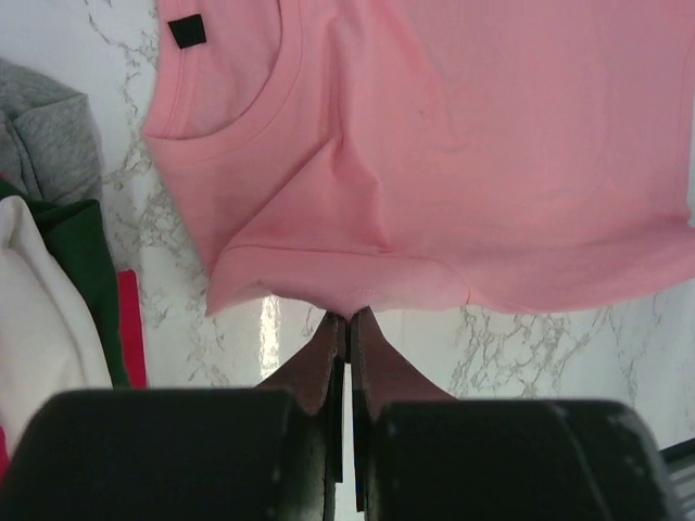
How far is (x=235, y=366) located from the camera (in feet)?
0.949

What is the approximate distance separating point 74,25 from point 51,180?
0.090 m

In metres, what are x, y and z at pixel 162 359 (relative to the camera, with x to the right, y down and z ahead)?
(-0.122, 0.062, 0.269)

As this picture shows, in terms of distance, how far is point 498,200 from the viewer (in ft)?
1.245

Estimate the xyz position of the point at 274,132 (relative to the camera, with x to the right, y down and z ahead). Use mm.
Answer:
(-54, -88, 289)

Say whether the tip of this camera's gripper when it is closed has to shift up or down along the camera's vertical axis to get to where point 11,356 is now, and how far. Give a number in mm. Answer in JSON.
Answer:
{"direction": "down", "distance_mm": 20}

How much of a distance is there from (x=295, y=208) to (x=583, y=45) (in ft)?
1.128

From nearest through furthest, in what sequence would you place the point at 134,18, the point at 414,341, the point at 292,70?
the point at 134,18 → the point at 292,70 → the point at 414,341

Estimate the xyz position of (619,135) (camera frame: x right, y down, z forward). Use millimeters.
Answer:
(284, -136, 450)

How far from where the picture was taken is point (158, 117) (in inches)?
10.11

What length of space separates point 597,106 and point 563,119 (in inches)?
2.17

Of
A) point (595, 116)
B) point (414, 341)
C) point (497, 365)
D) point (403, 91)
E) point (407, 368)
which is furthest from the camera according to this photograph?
point (595, 116)

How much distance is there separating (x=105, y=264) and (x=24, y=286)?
0.035 meters

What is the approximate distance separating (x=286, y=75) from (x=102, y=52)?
10.9 cm

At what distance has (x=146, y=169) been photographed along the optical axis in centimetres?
25.7

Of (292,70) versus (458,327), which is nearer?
(292,70)

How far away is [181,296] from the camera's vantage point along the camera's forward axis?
0.888 ft

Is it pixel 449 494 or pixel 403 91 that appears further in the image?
pixel 403 91

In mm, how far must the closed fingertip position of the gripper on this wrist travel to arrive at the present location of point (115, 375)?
138

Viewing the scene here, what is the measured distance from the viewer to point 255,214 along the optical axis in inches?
11.28

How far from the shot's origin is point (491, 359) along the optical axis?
15.50 inches

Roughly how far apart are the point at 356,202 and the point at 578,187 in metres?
0.255

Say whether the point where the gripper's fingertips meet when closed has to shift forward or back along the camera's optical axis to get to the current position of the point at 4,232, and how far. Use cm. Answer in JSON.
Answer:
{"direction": "forward", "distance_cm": 1.9}

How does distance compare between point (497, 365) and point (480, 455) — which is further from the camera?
point (497, 365)

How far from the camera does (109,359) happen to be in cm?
20.7

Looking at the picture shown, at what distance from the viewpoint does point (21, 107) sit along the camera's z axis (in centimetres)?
21.5

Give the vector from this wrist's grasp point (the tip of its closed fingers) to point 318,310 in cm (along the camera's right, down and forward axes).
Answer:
(-2.4, 1.7, 16.4)
